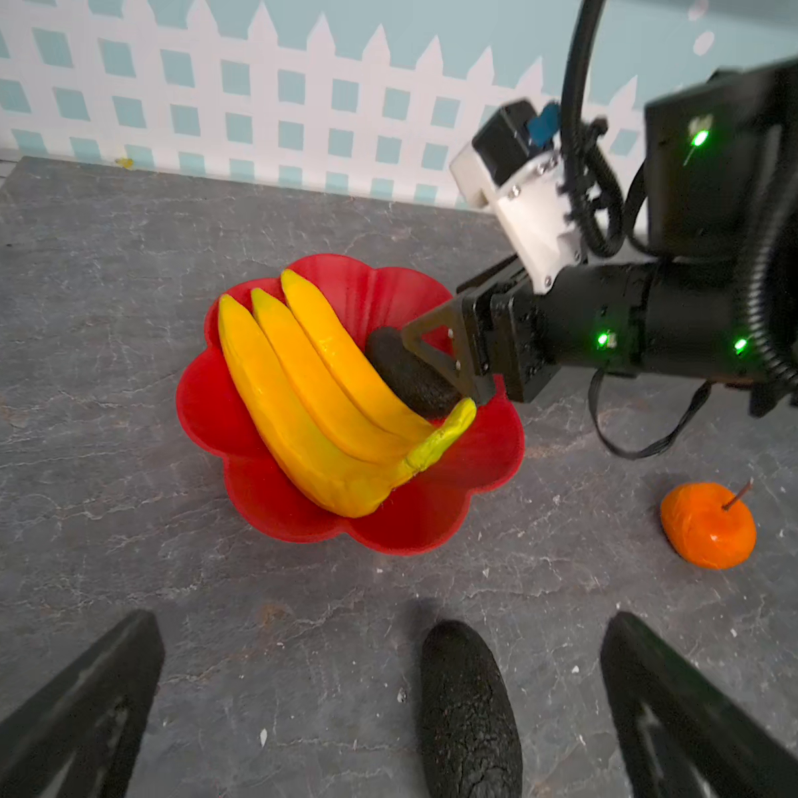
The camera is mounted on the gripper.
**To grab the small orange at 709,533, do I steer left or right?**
right

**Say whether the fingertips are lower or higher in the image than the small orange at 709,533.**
lower

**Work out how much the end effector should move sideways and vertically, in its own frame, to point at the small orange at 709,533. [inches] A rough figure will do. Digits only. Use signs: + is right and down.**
[10, 6]

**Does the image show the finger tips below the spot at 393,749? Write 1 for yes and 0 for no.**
0

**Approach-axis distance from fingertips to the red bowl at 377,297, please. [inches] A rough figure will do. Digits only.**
13

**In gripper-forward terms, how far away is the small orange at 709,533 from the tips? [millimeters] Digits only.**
181

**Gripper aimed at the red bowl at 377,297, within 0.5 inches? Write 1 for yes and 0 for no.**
0

